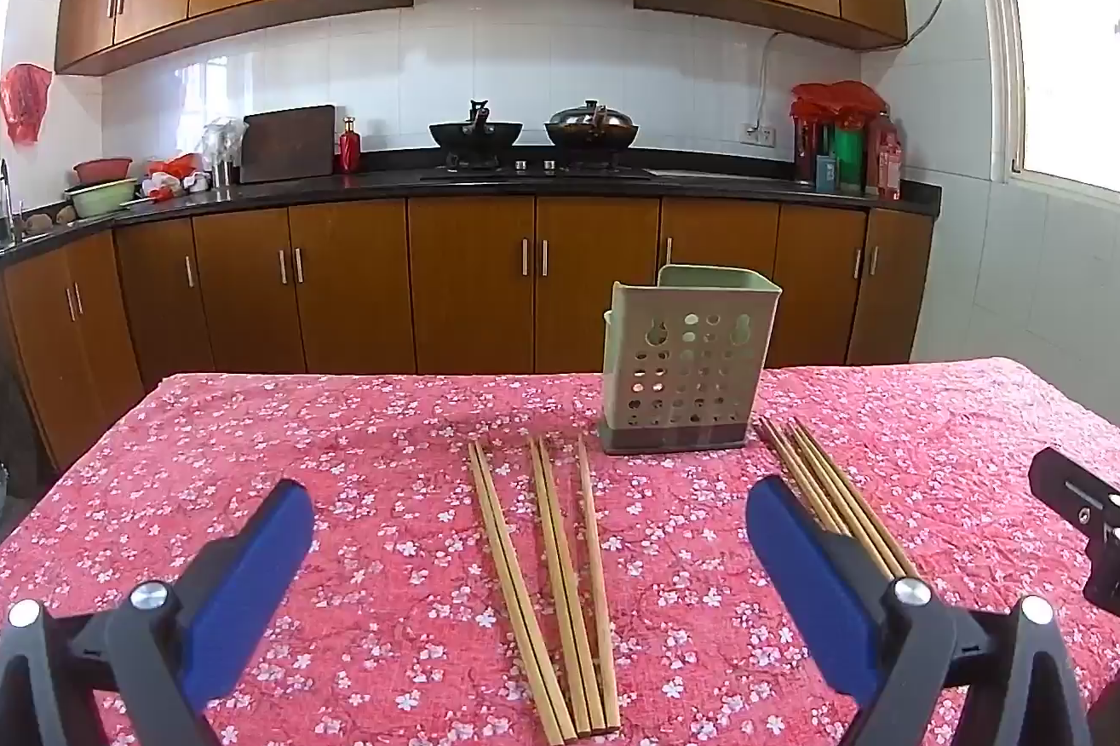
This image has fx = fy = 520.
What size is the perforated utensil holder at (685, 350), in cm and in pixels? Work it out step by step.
Actual size ~ 15.5 cm
Edges: (683, 450), (695, 266)
Size in pixels = sqrt((695 - 683)**2 + (450 - 266)**2) = 184 px
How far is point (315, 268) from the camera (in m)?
1.52
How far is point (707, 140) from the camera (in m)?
1.98
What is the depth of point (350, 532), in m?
0.32
